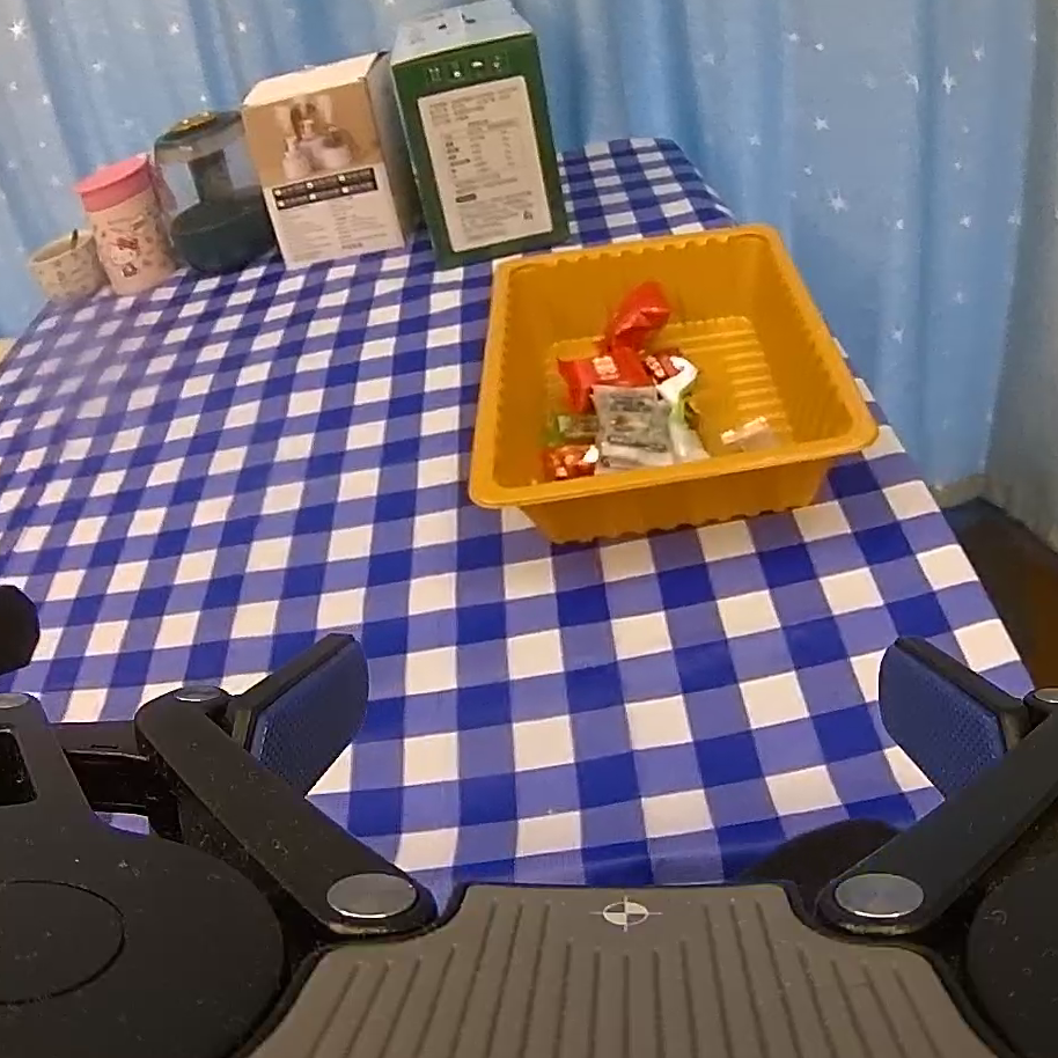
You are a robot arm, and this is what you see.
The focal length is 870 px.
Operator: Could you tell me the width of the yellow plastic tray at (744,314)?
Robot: 21.4cm
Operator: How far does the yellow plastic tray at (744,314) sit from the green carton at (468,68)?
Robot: 30.8cm
